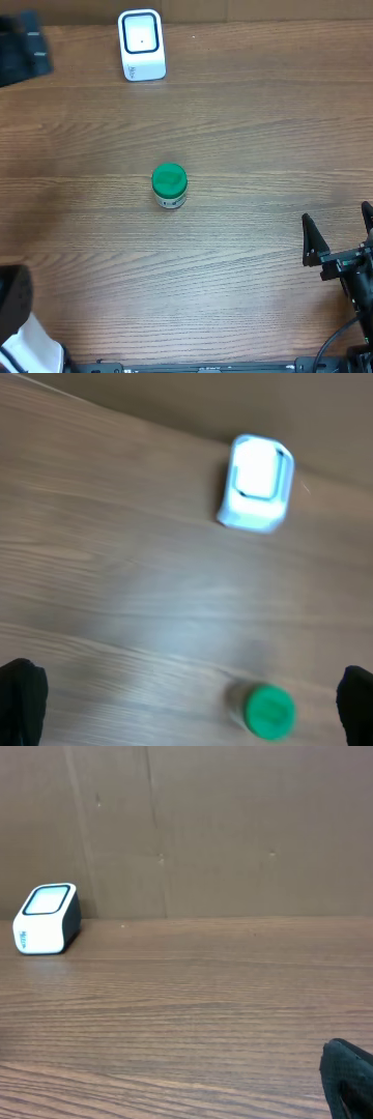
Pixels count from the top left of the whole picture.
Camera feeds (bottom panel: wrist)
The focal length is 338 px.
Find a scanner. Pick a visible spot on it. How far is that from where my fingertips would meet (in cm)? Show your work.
Where the fingertips would meet: at (160, 1054), depth ≈ 9.5 cm
Scanner: at (47, 918), depth ≈ 55.4 cm
Forward = object depth - fingertip depth = 55.4 - 9.5 = 45.9 cm
Right of the fingertips ≈ -18.9 cm
Down from the fingertips ≈ -5.6 cm
Total distance = sqrt(forward^2 + right^2 + down^2) = sqrt(45.9^2 + (-18.9)^2 + (-5.6)^2) = 50.0 cm
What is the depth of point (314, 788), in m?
0.505
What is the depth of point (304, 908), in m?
0.587
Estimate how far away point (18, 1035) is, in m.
0.391
